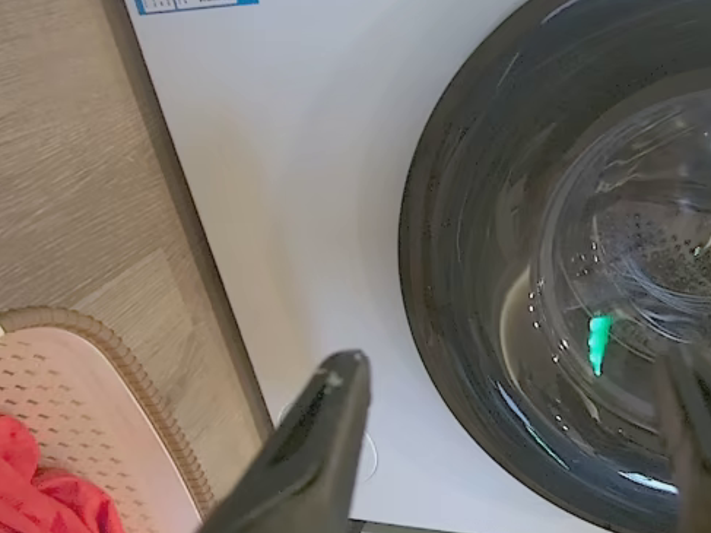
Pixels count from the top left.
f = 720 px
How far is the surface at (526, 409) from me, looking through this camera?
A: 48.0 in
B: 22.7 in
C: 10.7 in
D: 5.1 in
B

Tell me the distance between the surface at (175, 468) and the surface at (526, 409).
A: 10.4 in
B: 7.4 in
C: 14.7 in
A

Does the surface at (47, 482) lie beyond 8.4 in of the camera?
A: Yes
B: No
A

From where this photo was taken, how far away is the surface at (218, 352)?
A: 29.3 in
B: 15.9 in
A

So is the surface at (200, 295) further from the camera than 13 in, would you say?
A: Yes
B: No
A

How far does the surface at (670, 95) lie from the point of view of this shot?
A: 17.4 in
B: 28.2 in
A

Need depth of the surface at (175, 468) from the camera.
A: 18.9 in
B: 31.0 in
A

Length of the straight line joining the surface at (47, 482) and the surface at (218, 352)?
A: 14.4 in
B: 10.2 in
B

